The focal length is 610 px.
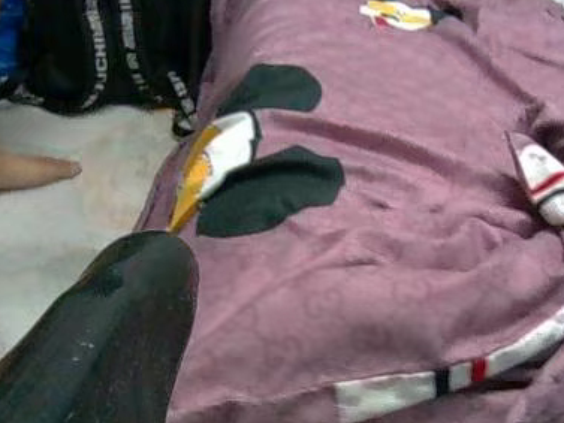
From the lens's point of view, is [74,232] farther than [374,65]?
Yes

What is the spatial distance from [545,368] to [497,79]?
410mm

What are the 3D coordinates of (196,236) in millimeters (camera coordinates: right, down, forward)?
(-51, 16, 375)

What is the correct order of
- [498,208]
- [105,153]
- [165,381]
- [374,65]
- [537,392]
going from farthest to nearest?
[105,153] > [374,65] > [498,208] > [537,392] > [165,381]

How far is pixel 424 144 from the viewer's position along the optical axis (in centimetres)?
42.0

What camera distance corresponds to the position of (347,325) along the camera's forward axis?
0.242 m

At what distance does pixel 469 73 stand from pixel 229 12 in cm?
65.7

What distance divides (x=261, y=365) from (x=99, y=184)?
0.886m

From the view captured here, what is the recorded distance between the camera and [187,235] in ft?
1.267

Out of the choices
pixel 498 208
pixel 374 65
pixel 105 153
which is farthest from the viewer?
pixel 105 153

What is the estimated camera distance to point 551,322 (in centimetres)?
24.3

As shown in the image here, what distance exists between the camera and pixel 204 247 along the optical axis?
0.353 meters

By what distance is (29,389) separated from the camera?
0.203ft

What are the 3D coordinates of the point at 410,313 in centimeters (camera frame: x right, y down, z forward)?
(5.2, 4.1, 24.2)

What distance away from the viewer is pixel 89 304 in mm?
74

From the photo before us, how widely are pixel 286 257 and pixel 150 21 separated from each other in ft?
3.308

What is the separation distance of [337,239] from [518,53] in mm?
474

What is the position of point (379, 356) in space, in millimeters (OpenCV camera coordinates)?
(39, 58, 240)

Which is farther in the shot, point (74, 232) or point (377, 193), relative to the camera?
point (74, 232)

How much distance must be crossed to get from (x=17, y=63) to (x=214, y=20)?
1.290 feet

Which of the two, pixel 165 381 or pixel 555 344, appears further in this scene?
pixel 555 344

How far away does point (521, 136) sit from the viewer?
38.9cm

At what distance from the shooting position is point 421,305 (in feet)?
0.796
